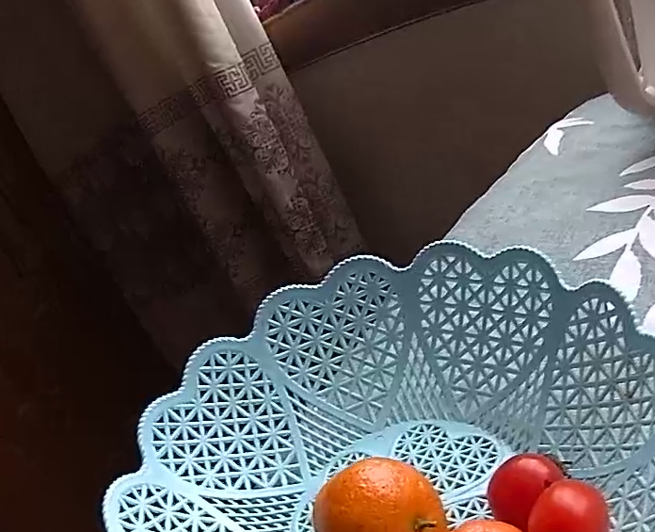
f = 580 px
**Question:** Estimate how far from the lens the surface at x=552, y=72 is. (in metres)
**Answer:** 0.698

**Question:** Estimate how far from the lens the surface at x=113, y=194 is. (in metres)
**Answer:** 1.363

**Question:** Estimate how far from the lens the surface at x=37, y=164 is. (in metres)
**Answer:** 1.456

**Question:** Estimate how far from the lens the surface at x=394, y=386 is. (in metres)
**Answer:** 0.266

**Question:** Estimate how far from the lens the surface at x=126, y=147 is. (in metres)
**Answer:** 1.270

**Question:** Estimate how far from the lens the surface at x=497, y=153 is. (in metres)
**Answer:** 0.835

